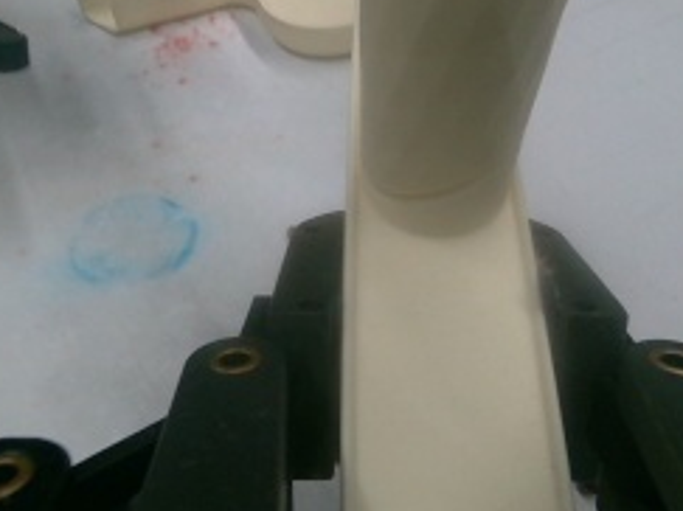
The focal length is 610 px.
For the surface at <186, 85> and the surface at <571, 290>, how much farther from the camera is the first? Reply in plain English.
I'd say 21.3cm.
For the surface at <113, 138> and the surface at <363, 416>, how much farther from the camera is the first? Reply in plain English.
I'd say 19.9cm.
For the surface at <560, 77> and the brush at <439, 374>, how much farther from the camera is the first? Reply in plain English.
I'd say 21.0cm.
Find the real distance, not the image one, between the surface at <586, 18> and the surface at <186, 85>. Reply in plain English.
Roughly 21.2cm.
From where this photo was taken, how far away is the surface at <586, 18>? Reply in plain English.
I'd say 32.0cm.
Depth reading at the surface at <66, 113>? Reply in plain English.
That's 28.8cm.
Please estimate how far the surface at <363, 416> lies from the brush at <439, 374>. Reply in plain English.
Close to 1.1cm.
